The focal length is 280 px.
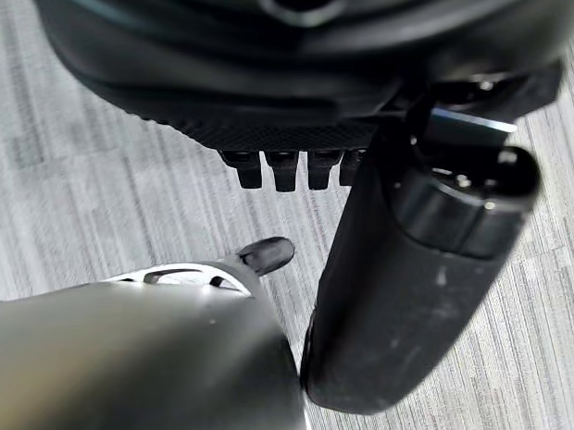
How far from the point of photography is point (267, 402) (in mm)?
82

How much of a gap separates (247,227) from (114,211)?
10.30 inches

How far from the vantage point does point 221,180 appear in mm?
613

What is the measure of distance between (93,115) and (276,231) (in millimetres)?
435

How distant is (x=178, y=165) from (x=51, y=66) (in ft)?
1.033

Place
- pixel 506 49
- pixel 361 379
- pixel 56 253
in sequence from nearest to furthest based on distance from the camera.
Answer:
pixel 506 49, pixel 361 379, pixel 56 253

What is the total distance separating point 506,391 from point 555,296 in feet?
0.934

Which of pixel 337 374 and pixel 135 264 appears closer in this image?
pixel 337 374

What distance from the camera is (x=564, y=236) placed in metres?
0.721

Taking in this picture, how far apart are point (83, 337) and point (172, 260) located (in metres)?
0.536

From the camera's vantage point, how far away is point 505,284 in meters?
0.679

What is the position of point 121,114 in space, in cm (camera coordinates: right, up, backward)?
(-33.6, 20.5, -60.4)

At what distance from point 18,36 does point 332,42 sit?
848 millimetres

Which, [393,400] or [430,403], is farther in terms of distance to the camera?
[430,403]

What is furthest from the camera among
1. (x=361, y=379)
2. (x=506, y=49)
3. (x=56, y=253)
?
(x=56, y=253)

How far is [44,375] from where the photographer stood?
6.4cm

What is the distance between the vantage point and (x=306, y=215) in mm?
627

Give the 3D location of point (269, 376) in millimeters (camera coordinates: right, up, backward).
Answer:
(-6, -53, -90)

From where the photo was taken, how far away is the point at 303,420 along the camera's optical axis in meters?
0.092

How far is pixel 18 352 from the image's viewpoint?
70 millimetres

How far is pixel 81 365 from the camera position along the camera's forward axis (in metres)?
0.068

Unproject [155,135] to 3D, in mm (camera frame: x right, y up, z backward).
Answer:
(-272, 164, -608)
